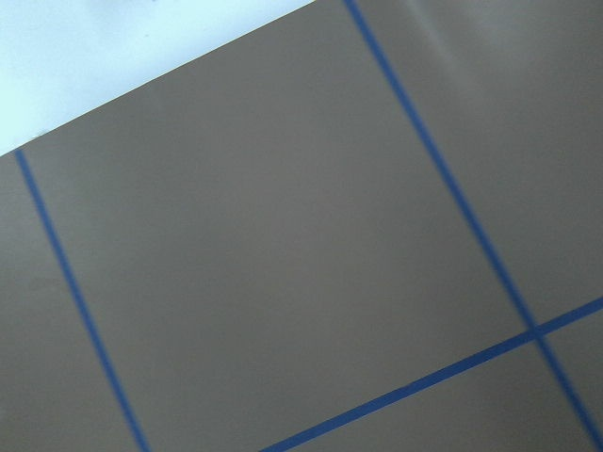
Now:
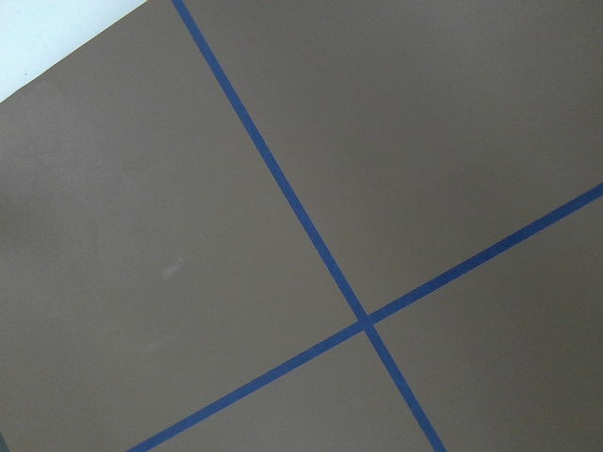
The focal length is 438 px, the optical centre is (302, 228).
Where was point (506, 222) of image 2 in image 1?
[296, 420]
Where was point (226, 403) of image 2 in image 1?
out of view
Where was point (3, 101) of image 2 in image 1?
out of view
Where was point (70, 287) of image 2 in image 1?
out of view
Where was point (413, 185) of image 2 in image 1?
[216, 371]
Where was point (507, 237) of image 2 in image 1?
[295, 435]
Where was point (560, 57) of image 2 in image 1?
[360, 270]
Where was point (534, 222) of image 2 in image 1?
[321, 424]
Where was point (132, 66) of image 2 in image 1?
out of view
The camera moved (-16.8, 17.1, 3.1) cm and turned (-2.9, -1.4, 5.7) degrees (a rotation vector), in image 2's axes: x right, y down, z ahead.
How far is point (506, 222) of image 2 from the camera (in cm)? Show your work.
Match in image 1: (296, 420)
Lens distortion: small
With the camera's turn undone = (296, 420) rotated by (2.9, 1.4, -5.7) degrees = (324, 393)
Disparity in x = 324 - 506 = -182 px
Pixels from centre = 324 - 302 = 22 px
Depth = (focal length · move right - pixels from centre · move ahead) / disparity = (438 · (-16.8) - 22 · 3.1) / (-182) = (-7358.4 - 68.2) / (-182) = -7426.6 / (-182) = 40.8 cm
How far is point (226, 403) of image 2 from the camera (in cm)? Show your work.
Match in image 1: out of view, so can't triangulate
Estimated depth ≈ 44.1 cm
